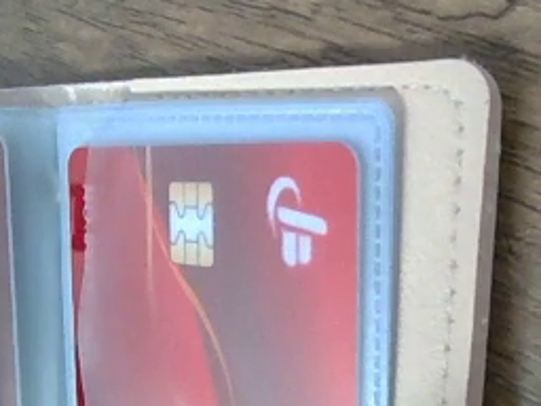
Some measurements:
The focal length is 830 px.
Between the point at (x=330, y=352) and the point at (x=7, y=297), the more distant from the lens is the point at (x=7, y=297).
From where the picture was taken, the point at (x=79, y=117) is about 13 cm away.
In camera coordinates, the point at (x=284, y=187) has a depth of 10 cm.
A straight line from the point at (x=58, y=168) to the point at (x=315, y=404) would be 6 cm long.
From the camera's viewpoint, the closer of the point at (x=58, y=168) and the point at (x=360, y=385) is the point at (x=360, y=385).
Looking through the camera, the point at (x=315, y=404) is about 10 cm away.
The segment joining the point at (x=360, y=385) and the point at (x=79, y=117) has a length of 6 cm.
